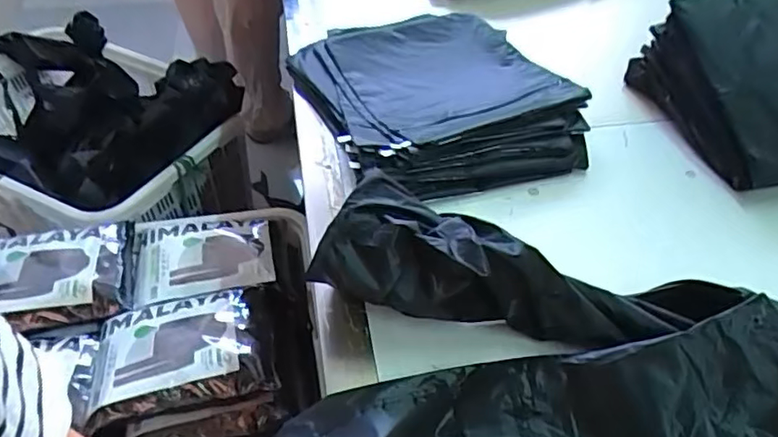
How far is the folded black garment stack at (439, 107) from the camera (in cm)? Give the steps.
Edges: (330, 132), (587, 90)
True size: about 37.3 cm
Size in pixels = sqrt((587 - 330)^2 + (132 - 90)^2) = 260 px
Focal length: about 570 px
Depth = focal length * true size / size in pixels = 570 * 37.3 / 260 = 81.8 cm
